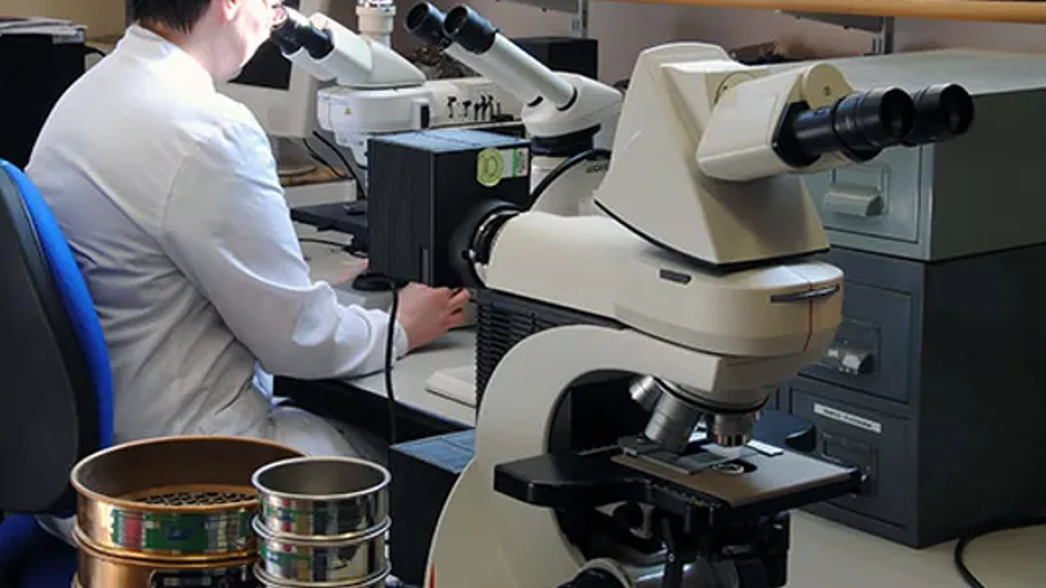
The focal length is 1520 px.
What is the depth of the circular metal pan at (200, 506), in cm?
101.2
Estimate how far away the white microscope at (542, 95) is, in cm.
179.5
